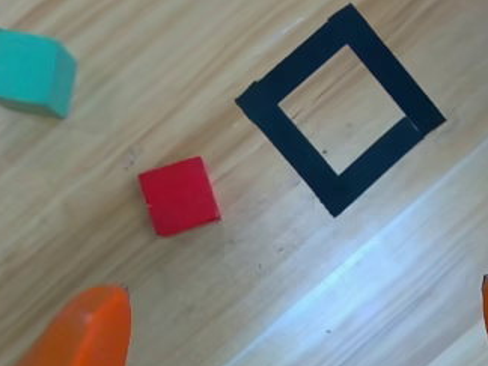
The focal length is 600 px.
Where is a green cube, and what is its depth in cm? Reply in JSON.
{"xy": [29, 68], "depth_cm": 34.8}
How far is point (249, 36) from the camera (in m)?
0.394
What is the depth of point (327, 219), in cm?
40.0
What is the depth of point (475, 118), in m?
0.403
